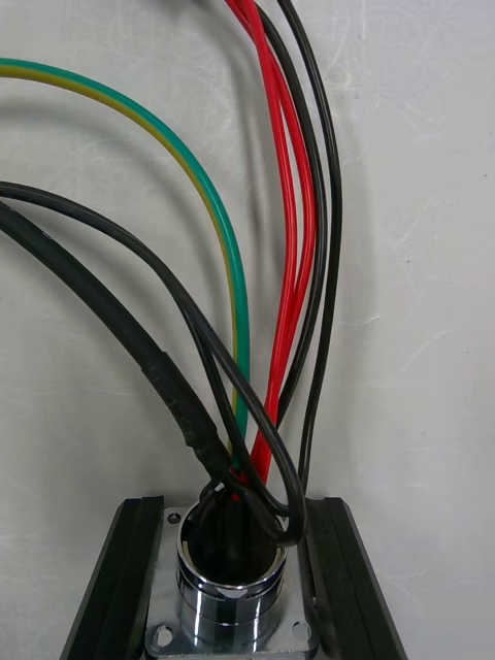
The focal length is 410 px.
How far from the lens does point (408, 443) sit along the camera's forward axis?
10.0 centimetres

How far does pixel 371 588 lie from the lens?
7.6 cm

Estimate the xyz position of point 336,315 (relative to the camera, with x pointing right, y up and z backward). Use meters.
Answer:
(0.022, 0.003, -0.098)

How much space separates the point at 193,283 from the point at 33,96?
0.056 meters

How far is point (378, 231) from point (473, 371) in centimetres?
4.2

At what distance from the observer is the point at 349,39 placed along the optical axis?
9.3cm

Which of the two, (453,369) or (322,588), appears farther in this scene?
(453,369)

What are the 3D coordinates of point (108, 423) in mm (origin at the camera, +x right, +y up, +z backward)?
(-32, -23, -97)

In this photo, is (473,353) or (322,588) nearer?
(322,588)

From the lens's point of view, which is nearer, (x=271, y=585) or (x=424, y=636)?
(x=271, y=585)

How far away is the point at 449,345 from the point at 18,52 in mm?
122

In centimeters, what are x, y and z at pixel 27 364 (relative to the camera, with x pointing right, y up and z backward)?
(-5.1, -0.9, -9.5)

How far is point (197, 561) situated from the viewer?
0.276 feet

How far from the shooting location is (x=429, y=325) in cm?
9.9

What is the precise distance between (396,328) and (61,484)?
90 millimetres

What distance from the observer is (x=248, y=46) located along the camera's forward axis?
0.092 meters

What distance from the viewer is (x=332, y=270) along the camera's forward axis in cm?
9.3

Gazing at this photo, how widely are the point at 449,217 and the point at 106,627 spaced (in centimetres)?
11.1

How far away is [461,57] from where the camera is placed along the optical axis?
0.095 m

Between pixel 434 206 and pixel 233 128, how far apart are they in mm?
51

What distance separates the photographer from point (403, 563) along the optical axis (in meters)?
0.102
